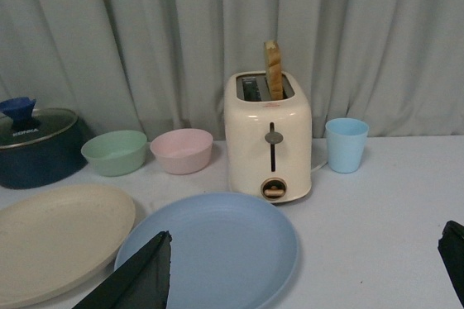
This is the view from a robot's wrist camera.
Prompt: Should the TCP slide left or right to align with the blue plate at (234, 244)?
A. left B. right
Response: A. left

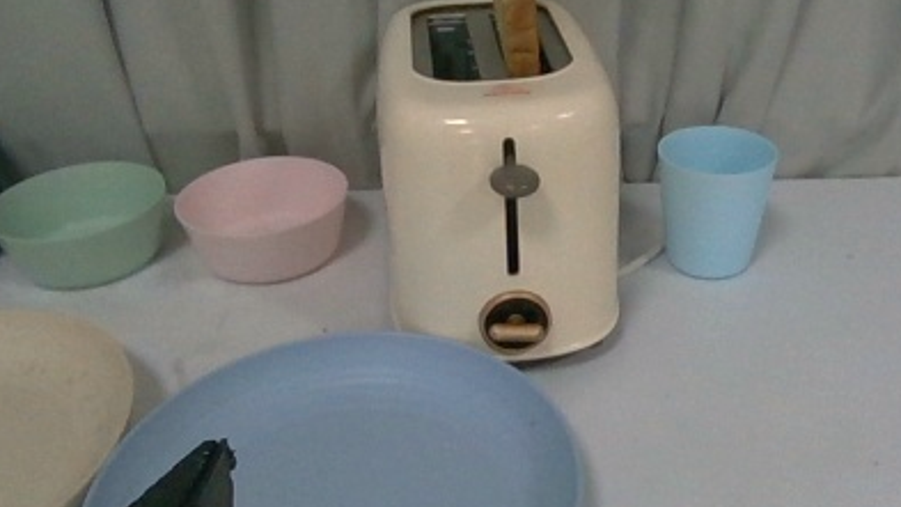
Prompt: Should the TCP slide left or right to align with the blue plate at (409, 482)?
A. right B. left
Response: B. left

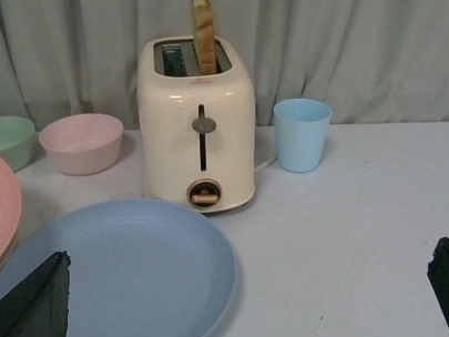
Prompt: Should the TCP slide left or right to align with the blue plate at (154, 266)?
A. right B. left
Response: B. left

